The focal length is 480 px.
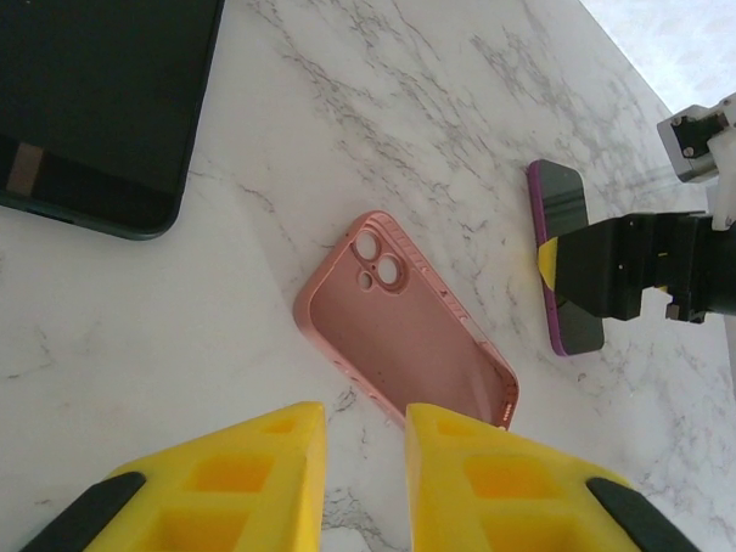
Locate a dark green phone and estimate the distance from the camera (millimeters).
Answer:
[84, 100], 155 millimeters

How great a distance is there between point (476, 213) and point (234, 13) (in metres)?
0.18

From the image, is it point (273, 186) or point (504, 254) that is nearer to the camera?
point (273, 186)

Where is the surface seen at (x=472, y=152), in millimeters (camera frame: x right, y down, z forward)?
(69, -82, 317)

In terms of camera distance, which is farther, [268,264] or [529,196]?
[529,196]

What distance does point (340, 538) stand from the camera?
200 mm

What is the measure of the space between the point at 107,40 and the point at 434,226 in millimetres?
180

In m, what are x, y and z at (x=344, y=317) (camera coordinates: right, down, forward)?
(-0.011, 0.019, 0.220)

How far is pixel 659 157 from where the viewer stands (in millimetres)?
587

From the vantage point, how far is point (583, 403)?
355 millimetres

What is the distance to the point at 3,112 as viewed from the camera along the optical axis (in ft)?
0.46

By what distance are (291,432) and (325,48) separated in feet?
0.72

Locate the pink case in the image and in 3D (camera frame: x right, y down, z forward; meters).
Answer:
(406, 325), at (0.020, 0.025, 0.246)

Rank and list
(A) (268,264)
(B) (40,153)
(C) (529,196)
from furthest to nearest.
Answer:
(C) (529,196)
(A) (268,264)
(B) (40,153)

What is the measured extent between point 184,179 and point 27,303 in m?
0.07

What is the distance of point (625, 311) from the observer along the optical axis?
28.1cm

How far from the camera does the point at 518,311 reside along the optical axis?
1.049 feet

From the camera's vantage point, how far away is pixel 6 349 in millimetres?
138

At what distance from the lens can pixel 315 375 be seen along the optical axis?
0.21 m
